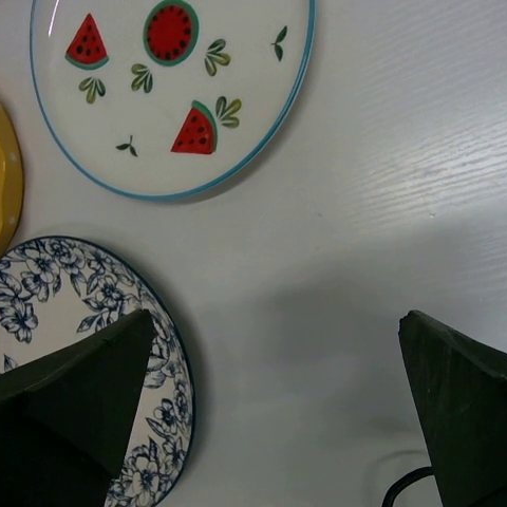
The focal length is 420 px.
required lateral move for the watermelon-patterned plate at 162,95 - Left
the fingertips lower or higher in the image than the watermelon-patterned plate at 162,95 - Lower
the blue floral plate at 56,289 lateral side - Left
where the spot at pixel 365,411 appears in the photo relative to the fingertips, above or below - Below
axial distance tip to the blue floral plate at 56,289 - 11.2 centimetres
